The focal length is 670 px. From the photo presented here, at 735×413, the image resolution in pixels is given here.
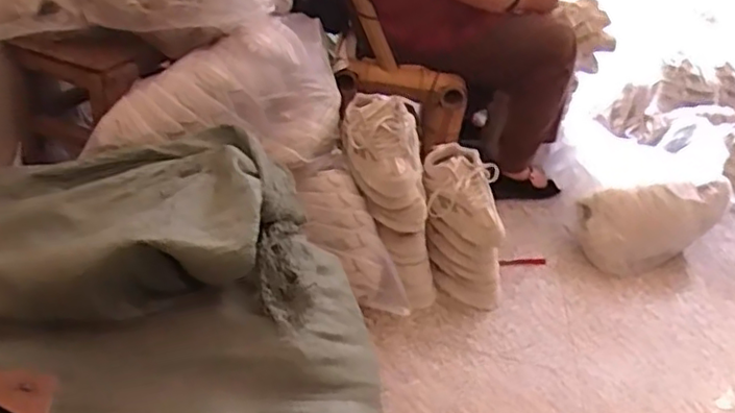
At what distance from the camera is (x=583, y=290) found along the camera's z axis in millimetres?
1537

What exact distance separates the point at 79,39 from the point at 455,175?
29.33 inches

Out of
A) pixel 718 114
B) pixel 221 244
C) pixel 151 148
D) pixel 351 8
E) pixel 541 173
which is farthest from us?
pixel 718 114

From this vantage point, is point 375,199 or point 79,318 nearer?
point 79,318

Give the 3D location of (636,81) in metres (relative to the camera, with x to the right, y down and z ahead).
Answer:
(0.793, -0.372, 2.055)

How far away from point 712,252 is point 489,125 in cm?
64.3

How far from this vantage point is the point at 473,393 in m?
1.230

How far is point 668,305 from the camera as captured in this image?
1.550 m

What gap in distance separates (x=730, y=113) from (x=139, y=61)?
5.447 ft

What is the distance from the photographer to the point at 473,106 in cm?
194.3

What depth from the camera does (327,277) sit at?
0.976 metres

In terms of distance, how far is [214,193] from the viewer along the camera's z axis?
82.1cm

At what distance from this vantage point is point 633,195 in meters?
1.583

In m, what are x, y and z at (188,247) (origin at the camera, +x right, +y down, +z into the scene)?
(-0.194, 0.045, 0.711)

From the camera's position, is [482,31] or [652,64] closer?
[482,31]

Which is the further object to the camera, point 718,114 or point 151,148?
point 718,114

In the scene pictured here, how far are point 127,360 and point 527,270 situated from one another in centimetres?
101.7

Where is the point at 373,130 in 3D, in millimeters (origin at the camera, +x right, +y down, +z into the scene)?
(11, -144, 1274)

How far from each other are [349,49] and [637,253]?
0.822m

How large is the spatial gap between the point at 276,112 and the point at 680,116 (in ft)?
4.450

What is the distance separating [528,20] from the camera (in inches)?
62.09

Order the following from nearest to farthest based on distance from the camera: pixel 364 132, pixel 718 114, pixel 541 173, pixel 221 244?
pixel 221 244, pixel 364 132, pixel 541 173, pixel 718 114

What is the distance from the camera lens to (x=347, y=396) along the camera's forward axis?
92.0cm
